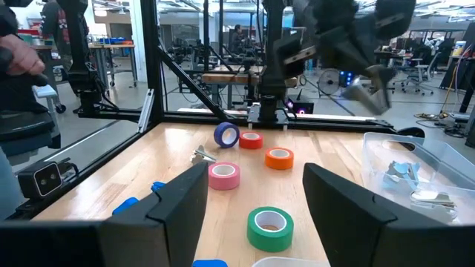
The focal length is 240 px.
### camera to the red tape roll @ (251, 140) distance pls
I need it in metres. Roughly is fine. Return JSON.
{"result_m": 0.59}

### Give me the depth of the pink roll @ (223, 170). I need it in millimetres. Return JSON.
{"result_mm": 459}

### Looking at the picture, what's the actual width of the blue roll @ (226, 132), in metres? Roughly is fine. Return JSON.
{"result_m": 0.06}

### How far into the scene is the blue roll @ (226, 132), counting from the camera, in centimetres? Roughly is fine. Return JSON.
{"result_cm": 64}

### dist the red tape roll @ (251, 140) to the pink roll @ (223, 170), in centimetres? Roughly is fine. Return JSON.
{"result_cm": 16}

